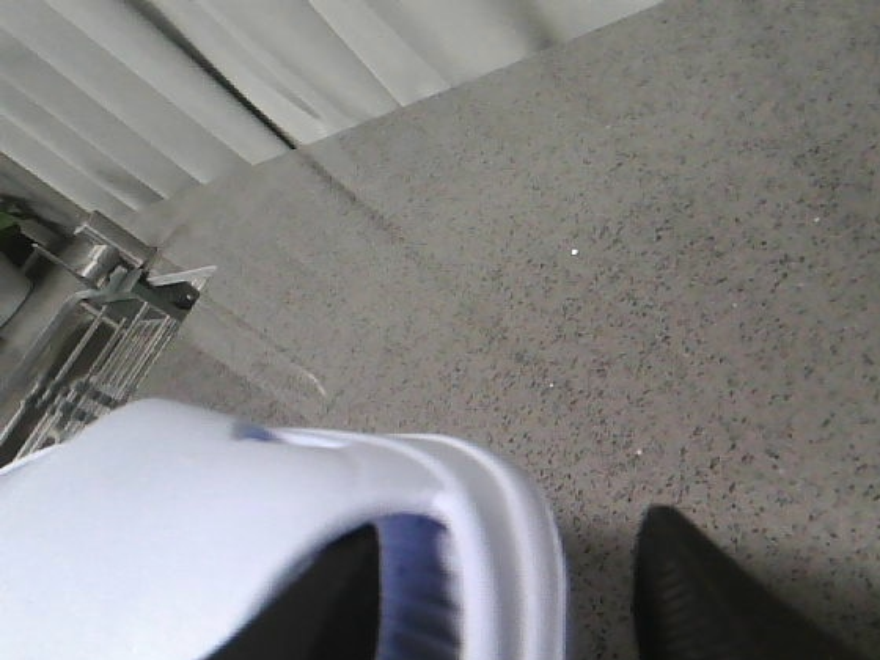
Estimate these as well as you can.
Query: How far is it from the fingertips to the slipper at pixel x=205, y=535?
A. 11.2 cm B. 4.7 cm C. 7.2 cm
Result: B. 4.7 cm
